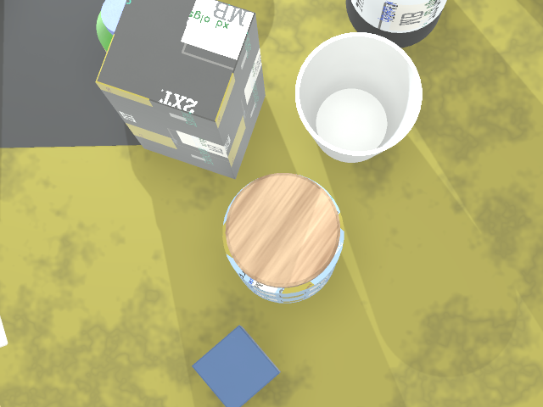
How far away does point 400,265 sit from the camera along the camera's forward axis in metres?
0.795

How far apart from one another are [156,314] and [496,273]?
0.260 metres

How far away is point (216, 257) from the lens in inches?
31.48

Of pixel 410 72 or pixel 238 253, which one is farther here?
pixel 410 72

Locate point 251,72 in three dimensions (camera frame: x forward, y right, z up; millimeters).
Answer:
(691, -13, 87)

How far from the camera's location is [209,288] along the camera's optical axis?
2.613 ft

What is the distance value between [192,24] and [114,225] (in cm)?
23.5

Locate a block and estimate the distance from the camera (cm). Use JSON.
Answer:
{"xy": [236, 368], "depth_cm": 74.3}

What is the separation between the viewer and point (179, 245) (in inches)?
31.56

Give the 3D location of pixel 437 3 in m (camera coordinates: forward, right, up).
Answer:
(0.738, 0.117, 0.141)

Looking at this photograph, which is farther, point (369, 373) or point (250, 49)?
point (369, 373)

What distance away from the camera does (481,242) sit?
79.6cm

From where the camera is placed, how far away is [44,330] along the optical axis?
79.5 centimetres

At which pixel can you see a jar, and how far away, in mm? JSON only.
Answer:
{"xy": [283, 236], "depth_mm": 652}

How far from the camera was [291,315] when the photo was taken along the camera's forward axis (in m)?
0.792

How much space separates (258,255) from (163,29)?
150mm

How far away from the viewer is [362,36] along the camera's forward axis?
2.373 ft

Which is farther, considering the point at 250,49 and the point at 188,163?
the point at 188,163
